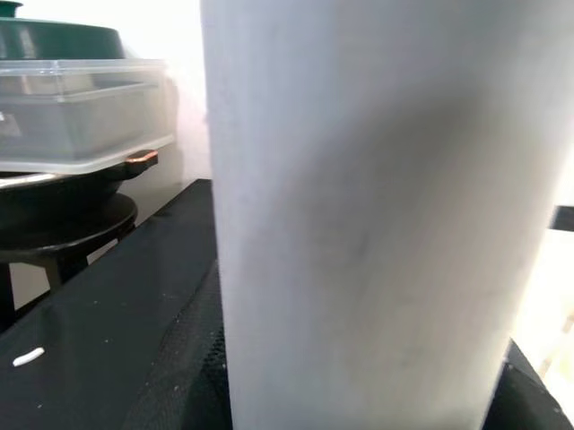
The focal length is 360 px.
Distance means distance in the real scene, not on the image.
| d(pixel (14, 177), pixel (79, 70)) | 7.0 inches. |
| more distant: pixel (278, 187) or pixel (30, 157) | Pixel (30, 157). |
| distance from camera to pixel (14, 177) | 20.0 inches. |
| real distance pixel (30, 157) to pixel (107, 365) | 14.5 inches. |
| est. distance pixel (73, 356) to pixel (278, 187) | 12.8 inches. |
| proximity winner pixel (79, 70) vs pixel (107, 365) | Pixel (107, 365). |
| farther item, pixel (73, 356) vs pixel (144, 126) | Pixel (144, 126). |
